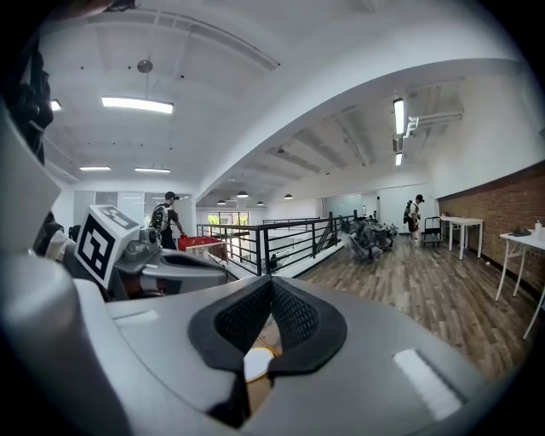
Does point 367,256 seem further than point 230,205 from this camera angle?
No

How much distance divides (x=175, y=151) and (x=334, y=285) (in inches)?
231.43

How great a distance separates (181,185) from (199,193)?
3.430 feet

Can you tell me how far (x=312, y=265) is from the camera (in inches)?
99.27

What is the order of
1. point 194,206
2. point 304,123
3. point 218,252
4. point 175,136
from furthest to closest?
point 194,206
point 175,136
point 218,252
point 304,123

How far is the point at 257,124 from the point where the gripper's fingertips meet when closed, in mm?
2172

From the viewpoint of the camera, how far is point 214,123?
2.80 metres

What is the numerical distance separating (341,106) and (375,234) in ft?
10.41

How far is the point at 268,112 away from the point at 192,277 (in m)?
2.06

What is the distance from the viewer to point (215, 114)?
8.147 ft

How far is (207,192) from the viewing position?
13.610ft

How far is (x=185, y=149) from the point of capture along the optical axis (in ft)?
12.29

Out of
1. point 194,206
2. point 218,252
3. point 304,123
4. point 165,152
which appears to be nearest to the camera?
point 304,123

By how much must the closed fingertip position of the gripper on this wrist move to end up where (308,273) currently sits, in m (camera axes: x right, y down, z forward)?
(0.689, 1.121, 2.183)

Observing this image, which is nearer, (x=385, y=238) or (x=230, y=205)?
(x=385, y=238)

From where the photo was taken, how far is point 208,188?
3715mm

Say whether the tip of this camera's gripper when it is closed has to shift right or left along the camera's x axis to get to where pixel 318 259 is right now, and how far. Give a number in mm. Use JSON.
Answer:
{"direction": "right", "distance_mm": 1080}

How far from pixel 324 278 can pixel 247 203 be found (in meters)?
4.34

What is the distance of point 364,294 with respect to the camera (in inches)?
52.77

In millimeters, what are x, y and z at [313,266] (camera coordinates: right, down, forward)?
(860, 1148, 2536)

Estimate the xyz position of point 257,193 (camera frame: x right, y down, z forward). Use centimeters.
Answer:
(-70.4, -86.4, 575.2)

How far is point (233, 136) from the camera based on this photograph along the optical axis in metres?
2.41

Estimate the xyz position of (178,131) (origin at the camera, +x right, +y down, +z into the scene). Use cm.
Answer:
(-268.8, -230.7, 280.0)

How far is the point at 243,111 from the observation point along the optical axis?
6.885ft

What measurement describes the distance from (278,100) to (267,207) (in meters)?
4.63

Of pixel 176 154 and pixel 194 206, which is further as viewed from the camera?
pixel 194 206

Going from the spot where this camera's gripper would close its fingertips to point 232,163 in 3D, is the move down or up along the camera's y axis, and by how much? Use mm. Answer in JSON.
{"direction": "up", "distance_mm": 1000}
